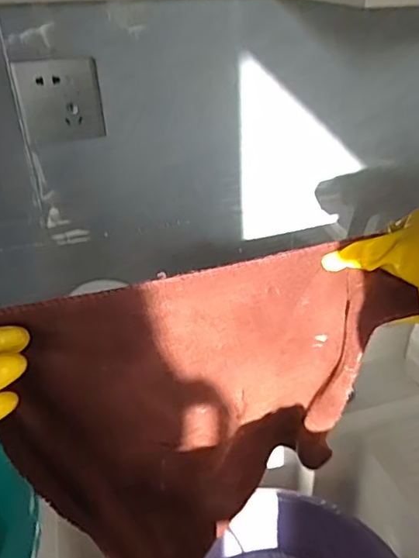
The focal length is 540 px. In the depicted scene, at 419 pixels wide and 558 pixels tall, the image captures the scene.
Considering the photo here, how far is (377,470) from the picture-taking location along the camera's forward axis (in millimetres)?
703

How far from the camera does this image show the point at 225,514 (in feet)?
1.793

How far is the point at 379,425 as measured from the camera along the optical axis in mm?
709

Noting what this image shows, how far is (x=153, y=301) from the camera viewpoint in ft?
1.161

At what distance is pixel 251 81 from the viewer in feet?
2.091

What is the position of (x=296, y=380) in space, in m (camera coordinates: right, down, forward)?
(0.089, 0.102, 0.535)

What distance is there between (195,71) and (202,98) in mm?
31

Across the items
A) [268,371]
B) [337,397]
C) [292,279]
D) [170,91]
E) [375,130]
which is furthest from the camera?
[375,130]

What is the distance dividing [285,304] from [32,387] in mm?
193

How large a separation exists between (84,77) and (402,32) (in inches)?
15.43

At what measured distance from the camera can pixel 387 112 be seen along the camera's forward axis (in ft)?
2.342

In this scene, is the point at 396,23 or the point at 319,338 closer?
the point at 319,338

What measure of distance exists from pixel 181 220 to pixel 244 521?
0.425m

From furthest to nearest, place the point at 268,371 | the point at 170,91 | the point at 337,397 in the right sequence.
the point at 170,91 > the point at 268,371 > the point at 337,397

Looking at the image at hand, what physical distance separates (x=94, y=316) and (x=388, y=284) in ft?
0.661

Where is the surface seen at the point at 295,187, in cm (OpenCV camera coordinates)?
(11.7, -12.4, 71.6)

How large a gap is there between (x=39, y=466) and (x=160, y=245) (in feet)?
1.249

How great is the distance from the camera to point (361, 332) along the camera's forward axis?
36.9 cm

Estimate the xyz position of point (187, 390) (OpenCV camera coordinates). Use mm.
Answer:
(-16, 89, 427)

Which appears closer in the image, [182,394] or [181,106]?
[182,394]

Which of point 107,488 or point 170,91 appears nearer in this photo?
point 107,488

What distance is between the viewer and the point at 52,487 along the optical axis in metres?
0.376

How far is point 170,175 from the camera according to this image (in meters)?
0.676
